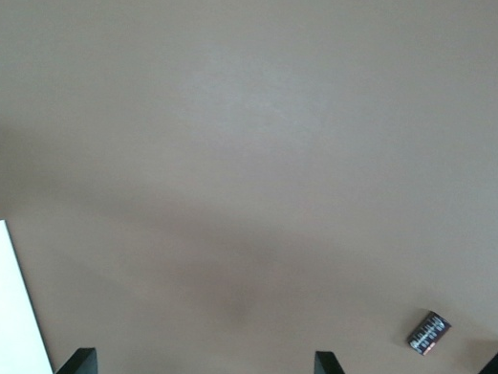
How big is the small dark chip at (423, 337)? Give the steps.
Real size ≈ 5.8 cm
Opposite edges: (414, 348), (441, 318)
Size in pixels = √((441 - 414)² + (348 - 318)²) = 40 px
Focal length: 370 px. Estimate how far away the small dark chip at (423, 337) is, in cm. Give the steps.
Depth = focal length · real size / size in pixels = 370 · 5.8 / 40 = 53.6 cm
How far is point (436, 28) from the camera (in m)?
0.474
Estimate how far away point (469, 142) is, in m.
0.502
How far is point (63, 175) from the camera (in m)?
0.520
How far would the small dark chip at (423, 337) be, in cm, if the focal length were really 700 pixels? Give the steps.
Depth = focal length · real size / size in pixels = 700 · 5.8 / 40 = 101.5 cm
